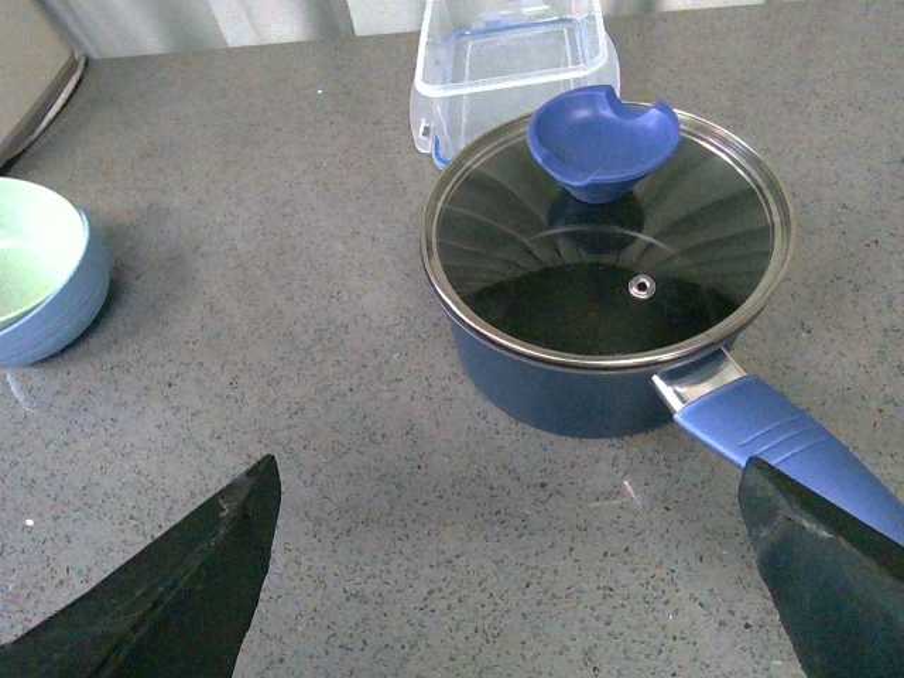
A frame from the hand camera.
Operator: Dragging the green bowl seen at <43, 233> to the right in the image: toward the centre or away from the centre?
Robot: toward the centre
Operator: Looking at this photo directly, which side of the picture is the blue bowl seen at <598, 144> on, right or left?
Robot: right
